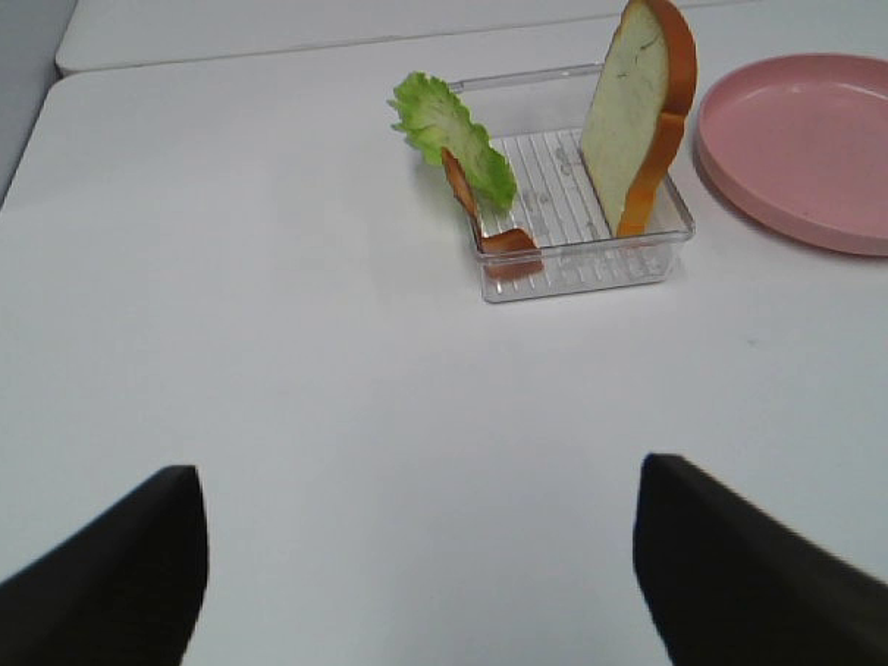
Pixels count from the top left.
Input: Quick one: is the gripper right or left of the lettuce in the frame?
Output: left
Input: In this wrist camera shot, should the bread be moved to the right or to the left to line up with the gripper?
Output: left
